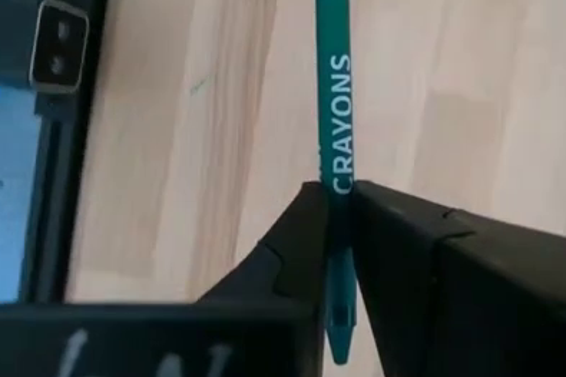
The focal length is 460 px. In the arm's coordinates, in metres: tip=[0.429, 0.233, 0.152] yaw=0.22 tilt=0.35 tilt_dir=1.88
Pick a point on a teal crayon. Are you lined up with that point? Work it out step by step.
Teal crayon: at (334, 119)
Going straight down, the gripper lands at: (318, 154)
Gap right in the image ≈ -0.001 m
Gap up in the image ≈ 0.020 m
Image right, in the arm's axes = (cos(yaw), sin(yaw)) = (cos(0.22), sin(0.22)) = (0.976, 0.218)
Image up, in the arm's axes = (-sin(yaw), cos(yaw)) = (-0.218, 0.976)
Move = gap right · image right + gap up · image up = -0.001 · (0.976, 0.218) + 0.020 · (-0.218, 0.976) = (-0.005, 0.019) m
Goal = tip + move = (0.429, 0.233) + (-0.005, 0.019) = (0.424, 0.252) m
Length of the move = √((-0.005)² + 0.019²) = 0.01965 m
Lined up (within 0.02 m)? 0.01965 < 0.02, so yes
